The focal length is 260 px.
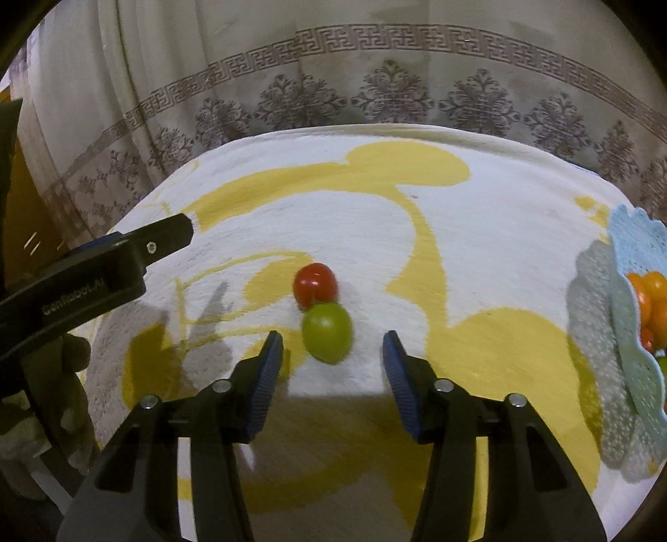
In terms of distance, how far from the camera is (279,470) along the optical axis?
9.8cm

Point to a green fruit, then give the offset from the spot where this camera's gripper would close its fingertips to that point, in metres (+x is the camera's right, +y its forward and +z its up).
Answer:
(327, 332), offset (-0.003, -0.005, 0.007)

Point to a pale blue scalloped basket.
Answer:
(633, 375)

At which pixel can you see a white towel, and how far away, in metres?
[375, 217], 0.208 metres

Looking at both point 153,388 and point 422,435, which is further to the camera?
point 153,388

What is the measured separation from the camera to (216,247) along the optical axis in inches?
8.46

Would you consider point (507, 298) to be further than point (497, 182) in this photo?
No

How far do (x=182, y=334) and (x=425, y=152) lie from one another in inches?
12.85

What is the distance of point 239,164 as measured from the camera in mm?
321

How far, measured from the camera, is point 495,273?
0.496 feet

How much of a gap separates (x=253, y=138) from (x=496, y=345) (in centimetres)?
44.7

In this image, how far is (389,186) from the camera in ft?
0.764

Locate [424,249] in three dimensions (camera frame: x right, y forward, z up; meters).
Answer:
(0.068, 0.177, 0.017)

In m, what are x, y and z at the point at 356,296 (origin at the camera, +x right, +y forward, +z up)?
(0.016, 0.163, -0.015)

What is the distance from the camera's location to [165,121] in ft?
1.183

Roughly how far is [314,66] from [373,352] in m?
0.430

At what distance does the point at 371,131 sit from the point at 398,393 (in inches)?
14.15

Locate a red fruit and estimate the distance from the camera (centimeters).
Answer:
(315,284), 14.6 centimeters

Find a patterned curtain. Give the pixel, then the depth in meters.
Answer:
(333, 75), 0.332 meters

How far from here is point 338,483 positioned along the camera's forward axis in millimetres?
91

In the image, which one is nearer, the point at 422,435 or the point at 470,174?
the point at 422,435

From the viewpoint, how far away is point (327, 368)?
13.4cm
